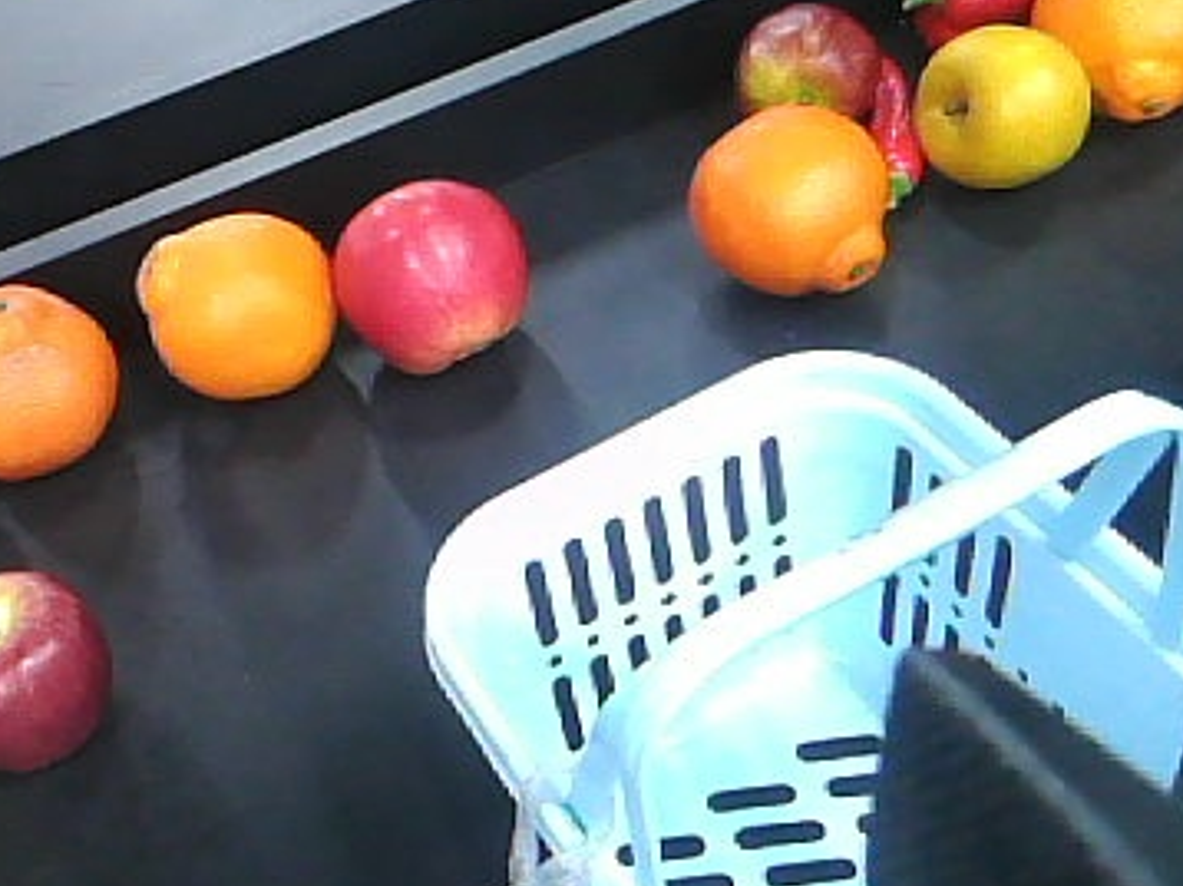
in this photo, which way does the handle have to slide to end up at the bright red apple: right or left?
a. left b. right
a
In image coordinates, must the bright red apple move up or down to reach the handle?
a. up b. down
b
The bright red apple wider than 5 centimetres?
a. No b. Yes
b
